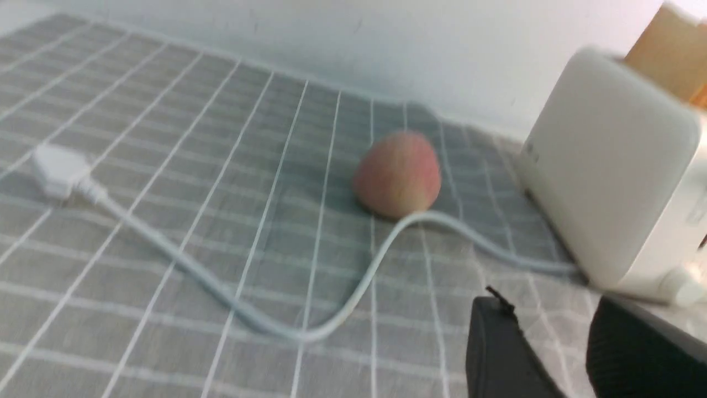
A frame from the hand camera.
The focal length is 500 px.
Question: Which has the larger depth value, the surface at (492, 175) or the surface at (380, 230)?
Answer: surface at (492, 175)

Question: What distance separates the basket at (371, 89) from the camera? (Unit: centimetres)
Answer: can't see any basket

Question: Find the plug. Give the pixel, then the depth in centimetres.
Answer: (55, 168), 33.5cm

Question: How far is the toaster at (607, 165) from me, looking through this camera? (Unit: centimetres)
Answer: 44.1

